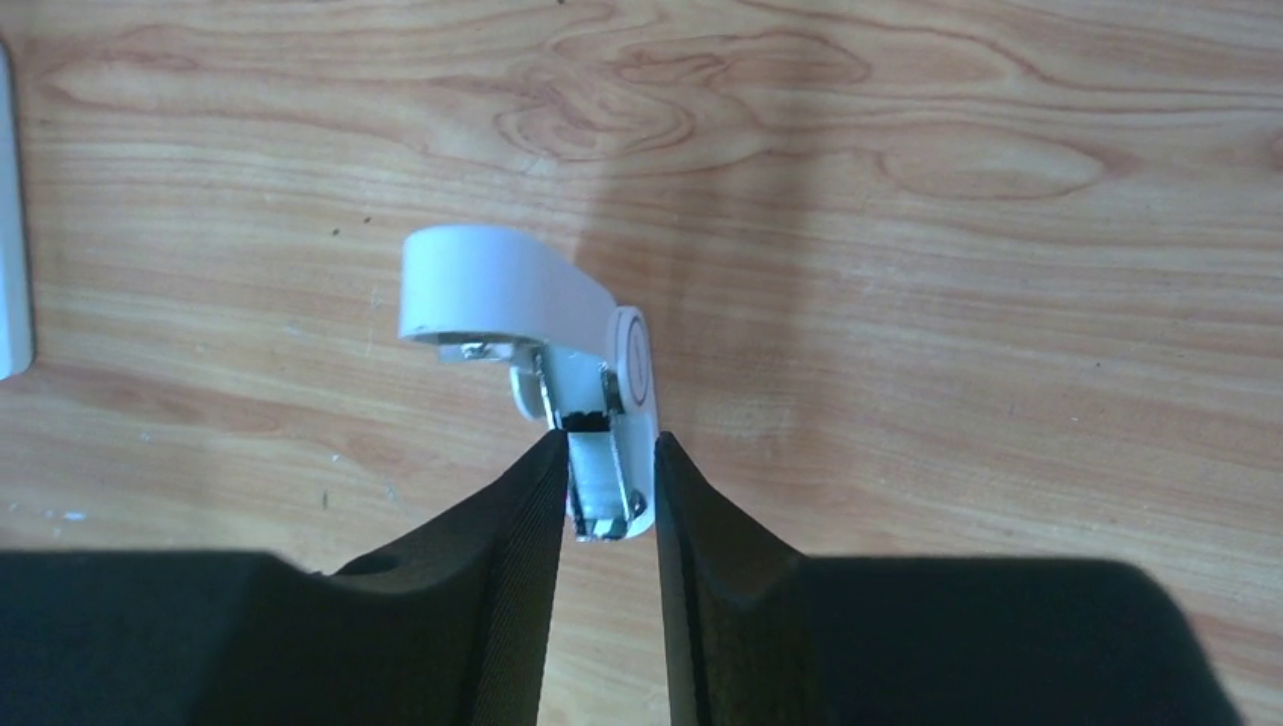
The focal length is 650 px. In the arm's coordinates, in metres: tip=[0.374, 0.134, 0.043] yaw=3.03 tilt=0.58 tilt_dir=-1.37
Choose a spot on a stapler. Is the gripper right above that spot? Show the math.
Stapler: pixel (515, 288)
Spot straight below the gripper: (611, 442)
Gap right in the picture ≈ -0.003 m
Gap up in the picture ≈ 0.045 m
Picture right, in the arm's axes = (cos(yaw), sin(yaw)) = (cos(3.03), sin(3.03)) = (-0.994, 0.111)
Picture up, in the arm's axes = (-sin(yaw), cos(yaw)) = (-0.111, -0.994)
Move = gap right × picture right + gap up × picture up = -0.003 × (-0.994, 0.111) + 0.045 × (-0.111, -0.994) = (-0.002, -0.045) m
Target = tip + move = (0.374, 0.134) + (-0.002, -0.045) = (0.372, 0.089) m
Distance to move = √((-0.002)² + (-0.045)²) = 0.045 m
Lined up (within 0.02 m)? 0.045 ≥ 0.02, so no
